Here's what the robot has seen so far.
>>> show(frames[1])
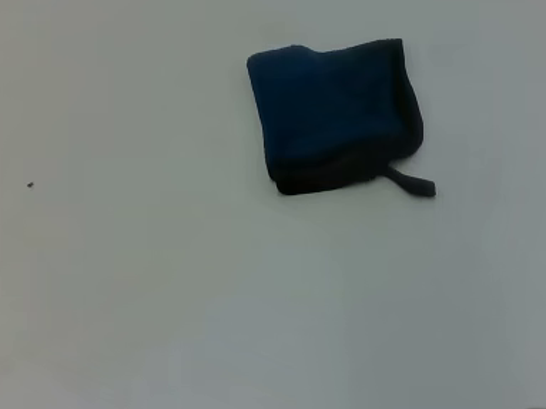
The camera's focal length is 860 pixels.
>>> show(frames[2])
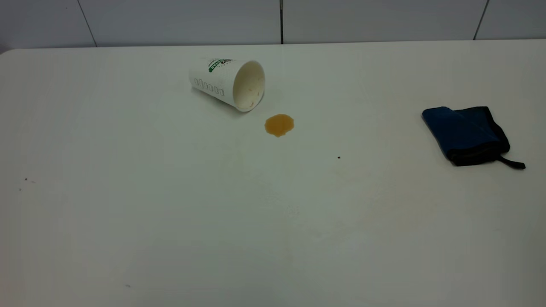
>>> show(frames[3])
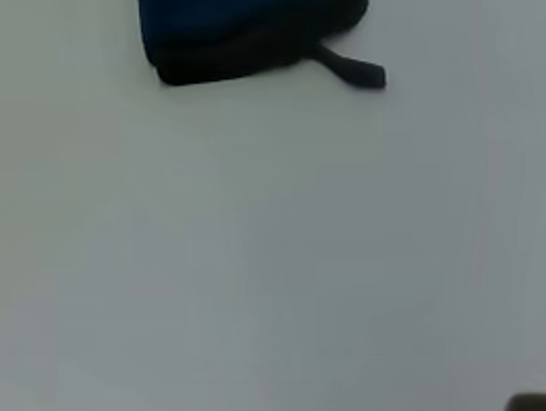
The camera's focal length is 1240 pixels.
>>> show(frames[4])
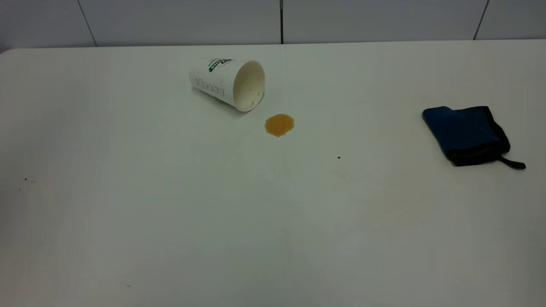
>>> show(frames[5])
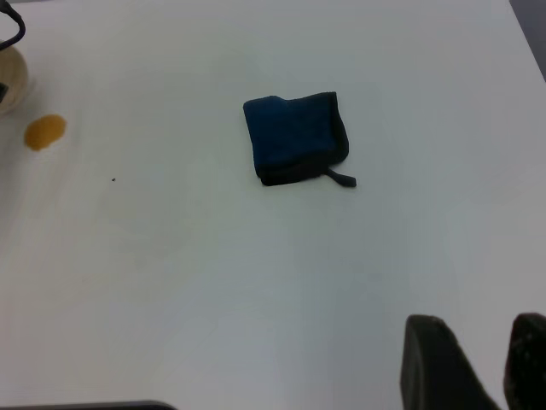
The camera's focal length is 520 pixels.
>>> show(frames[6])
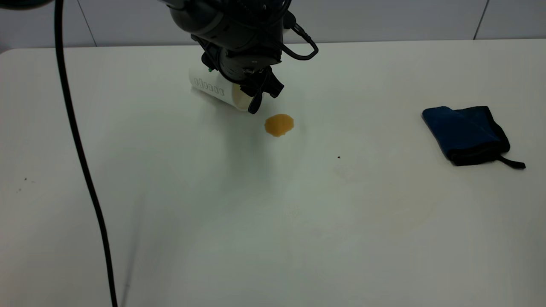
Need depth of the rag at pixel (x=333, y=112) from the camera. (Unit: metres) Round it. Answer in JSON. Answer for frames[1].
{"estimate_m": 0.59}
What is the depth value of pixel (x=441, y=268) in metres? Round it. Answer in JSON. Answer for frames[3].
{"estimate_m": 0.52}
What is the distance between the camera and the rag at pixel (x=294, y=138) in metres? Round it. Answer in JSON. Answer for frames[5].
{"estimate_m": 0.59}
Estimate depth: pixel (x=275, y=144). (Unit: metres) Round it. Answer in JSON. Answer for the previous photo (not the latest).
{"estimate_m": 0.58}
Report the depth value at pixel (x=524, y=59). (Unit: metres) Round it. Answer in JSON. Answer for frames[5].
{"estimate_m": 0.64}
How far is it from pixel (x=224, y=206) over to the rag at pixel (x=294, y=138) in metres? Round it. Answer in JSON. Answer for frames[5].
{"estimate_m": 0.11}
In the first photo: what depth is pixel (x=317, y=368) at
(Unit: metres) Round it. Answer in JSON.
{"estimate_m": 0.50}
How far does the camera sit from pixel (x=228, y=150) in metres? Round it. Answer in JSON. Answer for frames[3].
{"estimate_m": 0.55}
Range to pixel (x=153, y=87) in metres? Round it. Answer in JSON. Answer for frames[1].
{"estimate_m": 0.63}
